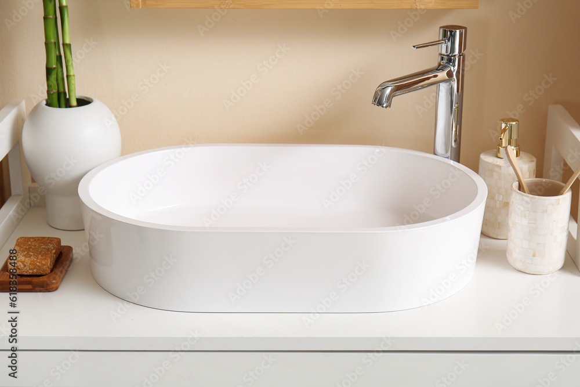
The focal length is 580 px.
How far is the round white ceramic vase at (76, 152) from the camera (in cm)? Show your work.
Edge pixels: (77, 95), (77, 230)
True size ≈ 22.4 cm
Apparent size = 230 - 95 = 135 px
Depth = focal length × true size / apparent size = 580 × 22.4 / 135 = 96.2 cm
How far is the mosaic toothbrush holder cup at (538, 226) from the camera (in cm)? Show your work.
Edge pixels: (542, 178), (532, 274)
True size ≈ 14.2 cm
Apparent size = √((542 - 532)² + (274 - 178)²) = 97 px
Depth = focal length × true size / apparent size = 580 × 14.2 / 97 = 84.9 cm
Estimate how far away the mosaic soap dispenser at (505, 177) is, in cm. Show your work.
Edge pixels: (506, 117), (506, 238)
True size ≈ 20.1 cm
Apparent size = 238 - 117 = 121 px
Depth = focal length × true size / apparent size = 580 × 20.1 / 121 = 96.3 cm
